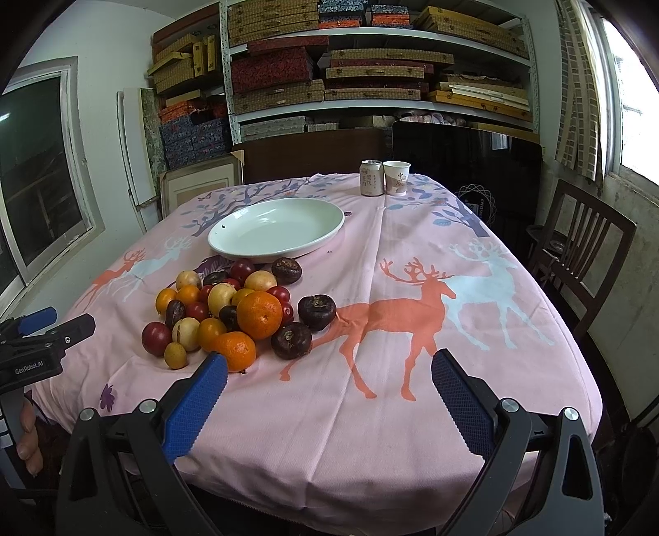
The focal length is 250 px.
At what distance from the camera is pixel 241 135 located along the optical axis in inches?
51.47

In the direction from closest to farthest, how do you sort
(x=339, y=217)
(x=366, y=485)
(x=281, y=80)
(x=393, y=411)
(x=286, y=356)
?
(x=366, y=485)
(x=393, y=411)
(x=286, y=356)
(x=339, y=217)
(x=281, y=80)

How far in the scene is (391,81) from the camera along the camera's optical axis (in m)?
1.072

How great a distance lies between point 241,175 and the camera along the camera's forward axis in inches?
52.55

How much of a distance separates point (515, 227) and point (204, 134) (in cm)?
209.5

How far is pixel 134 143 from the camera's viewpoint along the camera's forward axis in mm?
1076

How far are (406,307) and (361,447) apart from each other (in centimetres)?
17.1

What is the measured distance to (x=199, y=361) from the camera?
0.241 m

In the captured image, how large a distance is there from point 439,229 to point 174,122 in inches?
72.05

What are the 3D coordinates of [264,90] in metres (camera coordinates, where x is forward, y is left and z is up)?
(1.094, 0.379, 1.072)

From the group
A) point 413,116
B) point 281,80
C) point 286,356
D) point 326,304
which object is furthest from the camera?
point 413,116

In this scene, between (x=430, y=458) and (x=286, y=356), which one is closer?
(x=430, y=458)

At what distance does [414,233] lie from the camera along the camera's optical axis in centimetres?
42.5

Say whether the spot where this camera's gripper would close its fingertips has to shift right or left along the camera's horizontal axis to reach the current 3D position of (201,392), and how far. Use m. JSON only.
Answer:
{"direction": "left", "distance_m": 0.051}

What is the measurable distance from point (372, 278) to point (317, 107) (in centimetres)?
128.0

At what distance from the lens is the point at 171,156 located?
139.5cm

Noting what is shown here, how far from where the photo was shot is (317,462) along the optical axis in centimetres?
14.8

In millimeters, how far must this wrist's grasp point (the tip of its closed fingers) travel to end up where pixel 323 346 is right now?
128

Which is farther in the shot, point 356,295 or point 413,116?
point 413,116

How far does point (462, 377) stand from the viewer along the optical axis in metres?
0.082

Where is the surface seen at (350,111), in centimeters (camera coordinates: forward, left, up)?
(127.8, -11.5, 101.9)

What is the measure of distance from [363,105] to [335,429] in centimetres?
146.8

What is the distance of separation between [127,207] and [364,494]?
5.845 feet

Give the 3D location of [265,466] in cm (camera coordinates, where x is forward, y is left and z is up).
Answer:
(14.4, 4.8, -13.5)

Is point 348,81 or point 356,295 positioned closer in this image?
point 356,295

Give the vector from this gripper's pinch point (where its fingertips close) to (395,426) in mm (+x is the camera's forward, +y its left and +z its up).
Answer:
(41, -49, -77)

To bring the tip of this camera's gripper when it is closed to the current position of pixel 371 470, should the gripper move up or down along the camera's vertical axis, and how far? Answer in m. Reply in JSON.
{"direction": "down", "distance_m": 0.096}
